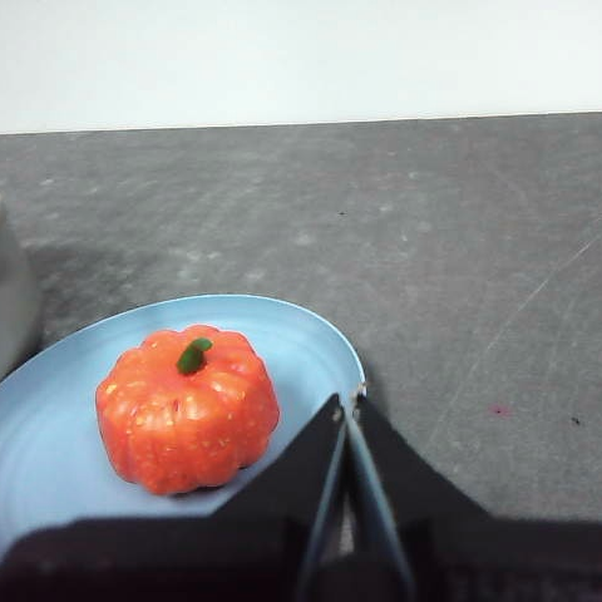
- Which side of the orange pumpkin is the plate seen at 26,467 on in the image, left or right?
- Left
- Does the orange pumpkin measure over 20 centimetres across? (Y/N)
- N
